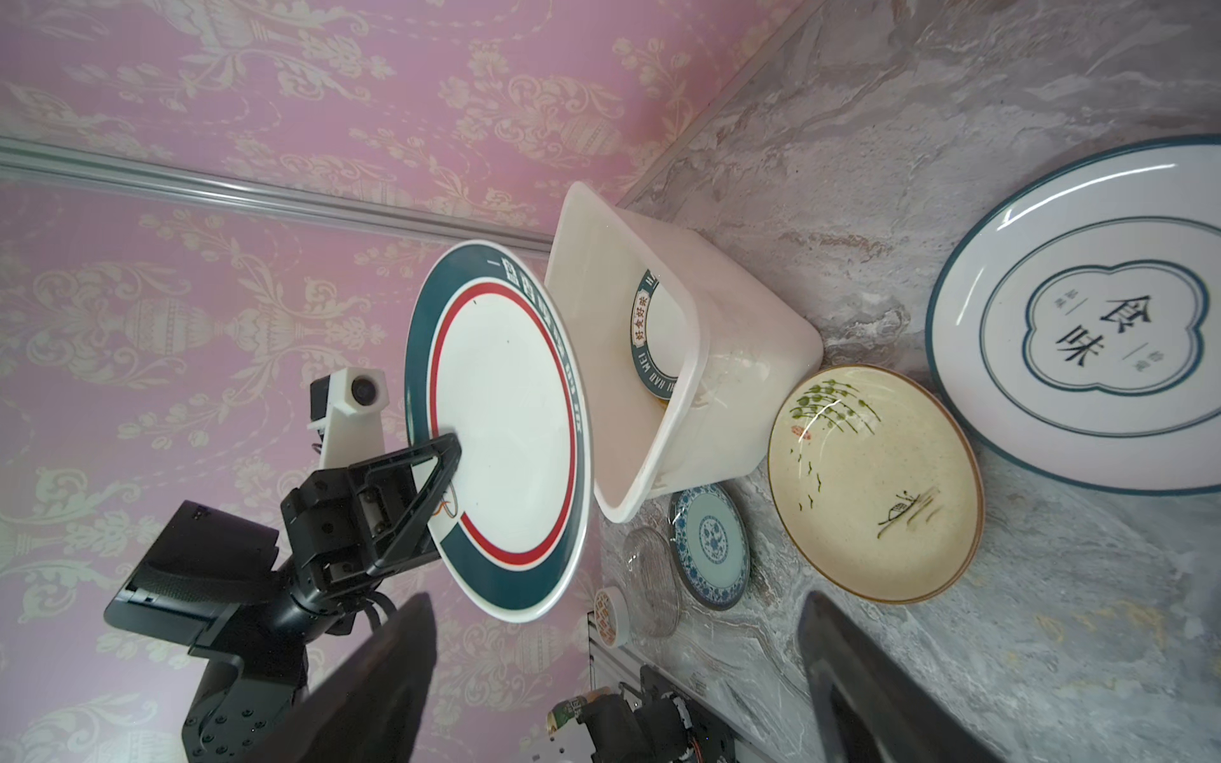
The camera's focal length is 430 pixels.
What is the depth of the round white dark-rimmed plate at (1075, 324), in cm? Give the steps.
Real span ≈ 17.7 cm
Edges: (1073, 164), (1073, 482)
Span in the image = 482 − 164 = 318 px
Depth = focal length × real span / span in the image = 430 × 17.7 / 318 = 23.9 cm
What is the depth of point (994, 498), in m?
0.30
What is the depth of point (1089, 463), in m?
0.25
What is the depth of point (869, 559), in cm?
36.3
